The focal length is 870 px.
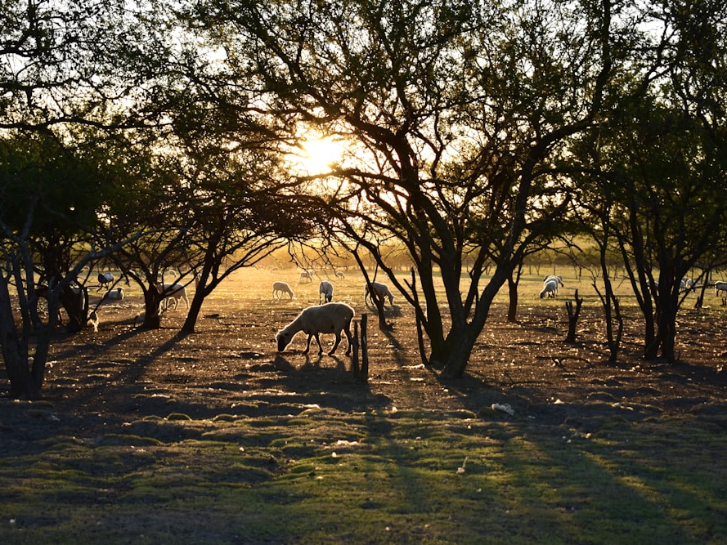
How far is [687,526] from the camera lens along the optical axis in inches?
280

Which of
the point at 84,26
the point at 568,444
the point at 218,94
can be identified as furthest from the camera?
the point at 218,94

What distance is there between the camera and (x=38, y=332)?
14212mm

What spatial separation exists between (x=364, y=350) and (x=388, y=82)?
5329 millimetres

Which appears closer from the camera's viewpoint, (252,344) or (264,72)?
(264,72)

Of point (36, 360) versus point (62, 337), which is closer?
point (36, 360)

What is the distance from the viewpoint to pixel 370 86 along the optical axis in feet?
53.9

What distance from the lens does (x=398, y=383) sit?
18.1 metres

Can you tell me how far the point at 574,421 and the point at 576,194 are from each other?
7.97 m

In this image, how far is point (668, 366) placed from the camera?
21.3 meters

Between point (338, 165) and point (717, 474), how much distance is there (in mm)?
12012

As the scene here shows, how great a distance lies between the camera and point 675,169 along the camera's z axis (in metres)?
18.0

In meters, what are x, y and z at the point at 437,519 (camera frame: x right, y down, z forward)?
(0.62, 2.09, 7.40)

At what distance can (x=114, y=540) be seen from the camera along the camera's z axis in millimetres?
6633

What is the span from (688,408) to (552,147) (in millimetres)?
6410

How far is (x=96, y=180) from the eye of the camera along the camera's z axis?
19241 millimetres

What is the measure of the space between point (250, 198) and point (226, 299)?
37763 mm

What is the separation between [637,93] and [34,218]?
55.8 feet

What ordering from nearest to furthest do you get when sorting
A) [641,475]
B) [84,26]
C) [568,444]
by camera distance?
[641,475] < [568,444] < [84,26]

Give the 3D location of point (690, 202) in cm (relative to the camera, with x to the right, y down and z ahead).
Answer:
(781, -168, 2089)

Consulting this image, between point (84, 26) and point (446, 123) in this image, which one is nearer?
point (84, 26)

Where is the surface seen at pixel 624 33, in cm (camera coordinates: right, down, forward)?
(512, -470, 1716)

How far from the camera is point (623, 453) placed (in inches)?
399
